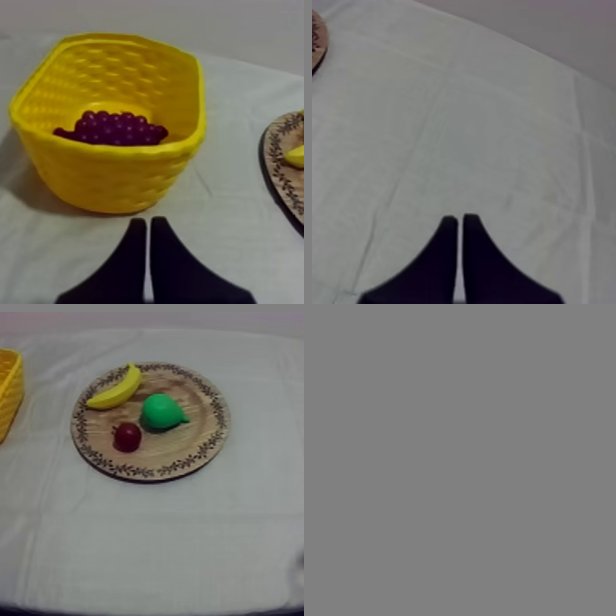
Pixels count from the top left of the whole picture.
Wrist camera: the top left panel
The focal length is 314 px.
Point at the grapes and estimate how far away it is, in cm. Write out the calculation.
Pixel: (111, 128)
Edge pixels: (74, 127), (167, 130)
Size in pixels = √((167 - 74)² + (130 - 127)²) = 93 px
True size ≈ 11.9 cm
Depth = focal length × true size / size in pixels = 314 × 11.9 / 93 = 40.2 cm
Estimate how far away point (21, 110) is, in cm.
29.9
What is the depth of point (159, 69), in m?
0.432
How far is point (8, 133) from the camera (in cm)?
41.8
